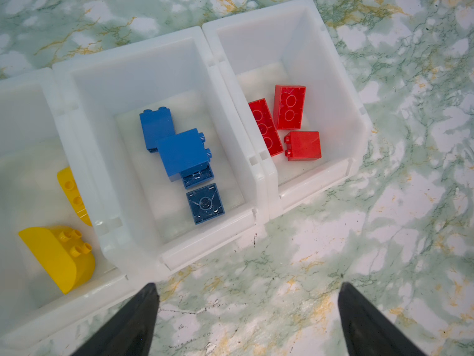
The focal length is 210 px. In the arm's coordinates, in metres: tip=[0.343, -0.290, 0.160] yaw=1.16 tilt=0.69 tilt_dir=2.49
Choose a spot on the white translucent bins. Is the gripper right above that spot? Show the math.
White translucent bins: at (258, 181)
Spot straight below the gripper: (218, 249)
Offset right in the image ≈ 0.026 m
Offset up in the image ≈ 0.060 m
Image right, in the arm's axes = (cos(yaw), sin(yaw)) = (cos(1.16), sin(1.16)) = (0.399, 0.917)
Image up, in the arm's axes = (-sin(yaw), cos(yaw)) = (-0.917, 0.399)
Move = offset right × image right + offset up × image up = 0.026 × (0.399, 0.917) + 0.060 × (-0.917, 0.399) = (-0.045, 0.048) m
Goal = tip + move = (0.343, -0.290) + (-0.045, 0.048) = (0.298, -0.242) m
Distance to move = √((-0.045)² + 0.048²) = 0.066 m
Lined up (within 0.02 m)? 0.066 ≥ 0.02, so no
